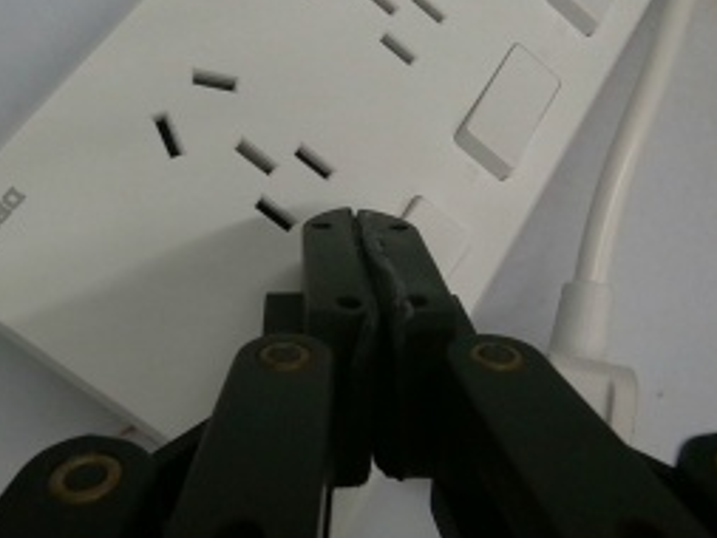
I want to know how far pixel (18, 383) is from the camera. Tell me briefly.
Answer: Pixel (18, 383) is at a depth of 11.3 cm.
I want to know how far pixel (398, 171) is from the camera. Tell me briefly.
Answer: Pixel (398, 171) is at a depth of 12.3 cm.
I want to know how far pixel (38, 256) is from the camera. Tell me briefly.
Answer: Pixel (38, 256) is at a depth of 9.6 cm.
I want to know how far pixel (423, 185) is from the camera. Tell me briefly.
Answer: Pixel (423, 185) is at a depth of 12.5 cm.
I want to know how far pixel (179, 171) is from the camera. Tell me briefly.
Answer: Pixel (179, 171) is at a depth of 10.7 cm.
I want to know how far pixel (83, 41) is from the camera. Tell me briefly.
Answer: Pixel (83, 41) is at a depth of 12.8 cm.
